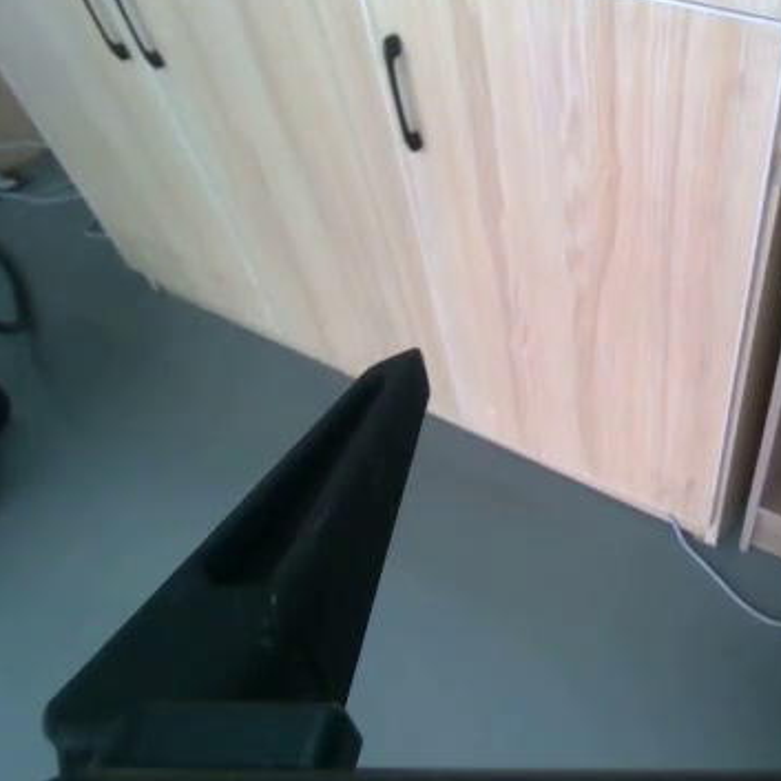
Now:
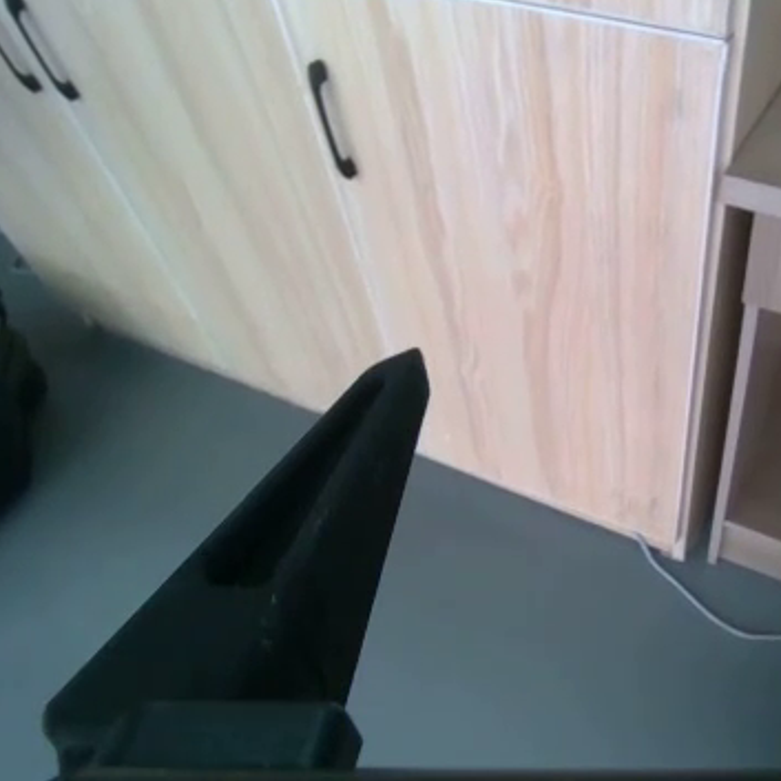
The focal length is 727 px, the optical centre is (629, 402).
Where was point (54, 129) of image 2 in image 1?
[138, 97]
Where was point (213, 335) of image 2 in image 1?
[272, 302]
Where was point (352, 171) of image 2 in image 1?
[418, 145]
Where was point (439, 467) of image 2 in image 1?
[480, 442]
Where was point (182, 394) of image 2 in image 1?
[239, 359]
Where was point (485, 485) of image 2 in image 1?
[524, 461]
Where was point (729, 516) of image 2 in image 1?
[763, 503]
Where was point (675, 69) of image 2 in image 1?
[741, 51]
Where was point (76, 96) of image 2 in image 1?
[161, 64]
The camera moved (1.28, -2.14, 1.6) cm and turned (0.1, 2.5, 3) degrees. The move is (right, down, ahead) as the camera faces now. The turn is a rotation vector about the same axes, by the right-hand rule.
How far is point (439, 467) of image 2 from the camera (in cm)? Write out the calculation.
Match in image 1: (480, 442)
Lens distortion: small
Corrected for the turn = (480, 442) rotated by (-0.1, -2.5, -3) degrees = (449, 452)
Parallax in y = 452 - 467 = -15 px
Pixels from centre = 452 - 402 = 50 px
Depth = (focal length * move down - pixels from centre * move ahead) / parallax = (727 * (-2.14) - 50 * 1.6) / (-15) = (-1555.78 - 80) / (-15) = -1635.78 / (-15) = 109.1 cm
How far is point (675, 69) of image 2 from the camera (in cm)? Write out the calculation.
Match in image 1: (741, 51)
Lens distortion: small
Corrected for the turn = (741, 51) rotated by (-0.1, -2.5, -3) degrees = (690, 50)
Parallax in y = 50 - 69 = -19 px
Pixels from centre = 50 - 402 = -352 px
Depth = (focal length * move down - pixels from centre * move ahead) / parallax = (727 * (-2.14) - (-352) * 1.6) / (-19) = (-1555.78 - (-563.2)) / (-19) = -992.58 / (-19) = 52.2 cm
